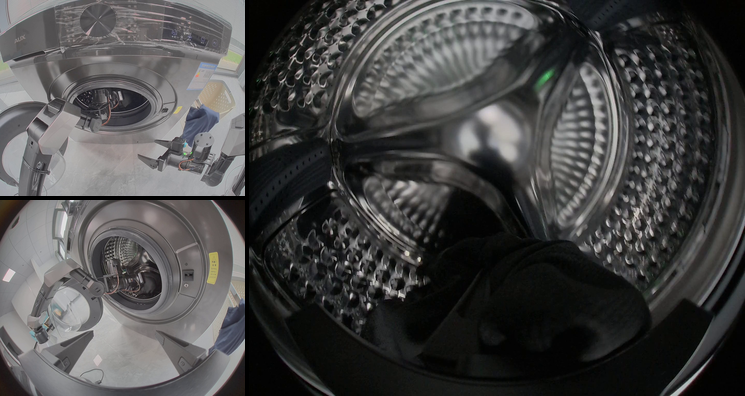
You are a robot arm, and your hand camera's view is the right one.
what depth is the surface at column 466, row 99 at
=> 11.9 cm.
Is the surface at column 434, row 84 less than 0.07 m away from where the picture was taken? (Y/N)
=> N.
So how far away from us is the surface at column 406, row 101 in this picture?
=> 11.6 cm.
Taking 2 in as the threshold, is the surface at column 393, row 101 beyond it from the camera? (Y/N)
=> Y.
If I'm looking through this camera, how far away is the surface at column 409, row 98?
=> 11.4 cm.
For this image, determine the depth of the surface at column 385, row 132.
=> 12.7 cm.
